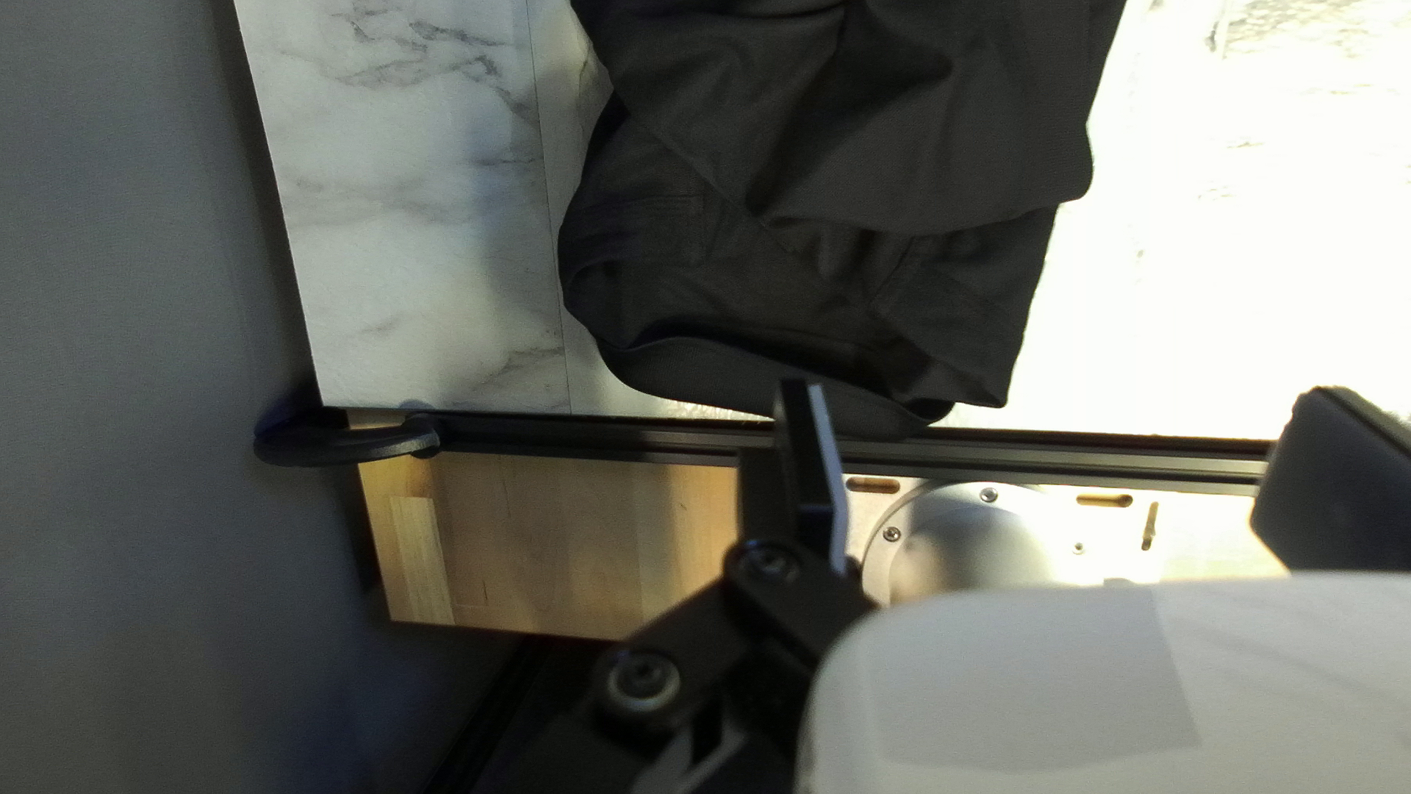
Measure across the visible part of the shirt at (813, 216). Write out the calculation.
Real span ≈ 21.4 cm
Edge pixels: (566, 216), (1054, 216)
Span in pixels = 1054 - 566 = 488 px
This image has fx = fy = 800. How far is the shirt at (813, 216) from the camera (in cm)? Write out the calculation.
Depth = focal length × real span / span in pixels = 800 × 21.4 / 488 = 35.1 cm
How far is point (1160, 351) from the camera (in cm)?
38.0
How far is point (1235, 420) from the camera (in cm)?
38.5
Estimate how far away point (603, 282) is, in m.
0.360
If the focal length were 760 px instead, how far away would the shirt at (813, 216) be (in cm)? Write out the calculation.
Depth = focal length × real span / span in pixels = 760 × 21.4 / 488 = 33.3 cm
